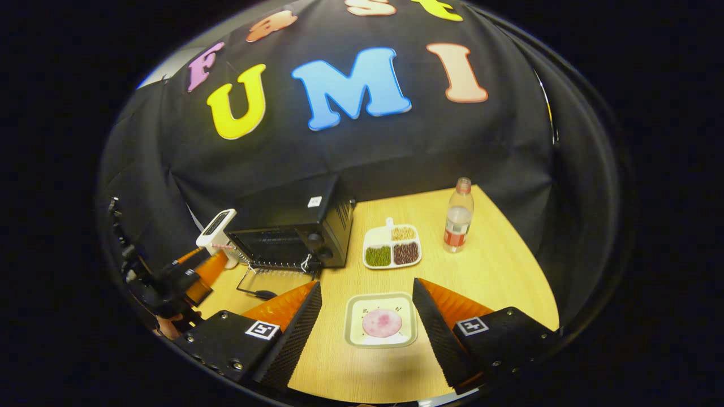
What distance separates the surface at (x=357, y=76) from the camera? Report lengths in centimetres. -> 42.0 centimetres.
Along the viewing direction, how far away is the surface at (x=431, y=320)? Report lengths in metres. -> It's about 0.088 metres away.
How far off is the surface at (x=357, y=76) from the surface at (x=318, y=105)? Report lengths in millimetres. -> I get 167 millimetres.
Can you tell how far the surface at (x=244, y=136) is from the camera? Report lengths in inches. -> Estimated at 20.8 inches.
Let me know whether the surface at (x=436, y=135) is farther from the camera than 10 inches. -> Yes
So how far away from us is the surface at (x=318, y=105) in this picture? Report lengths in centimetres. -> 48.3 centimetres.
